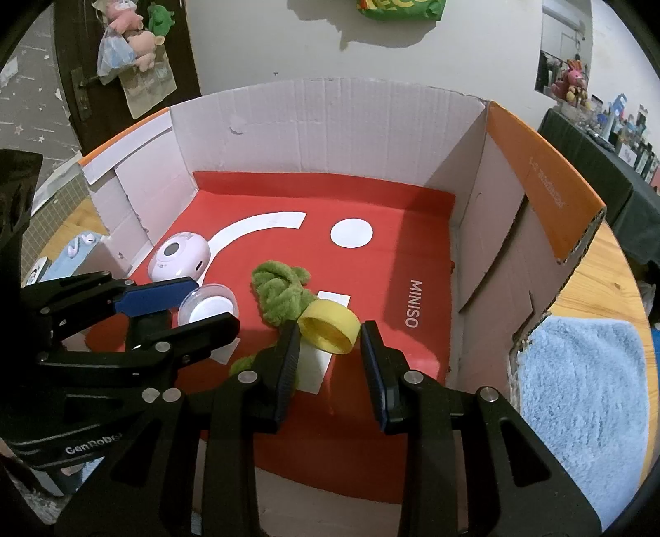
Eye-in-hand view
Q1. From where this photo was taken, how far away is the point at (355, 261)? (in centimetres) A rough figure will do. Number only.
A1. 18

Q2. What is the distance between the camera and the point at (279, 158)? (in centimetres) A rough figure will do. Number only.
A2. 20

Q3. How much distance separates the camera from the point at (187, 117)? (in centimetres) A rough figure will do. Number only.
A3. 19

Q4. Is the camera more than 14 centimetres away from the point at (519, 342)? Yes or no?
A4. no

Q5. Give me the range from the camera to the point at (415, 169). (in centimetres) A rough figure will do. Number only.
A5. 17

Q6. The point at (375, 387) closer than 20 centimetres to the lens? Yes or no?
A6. yes

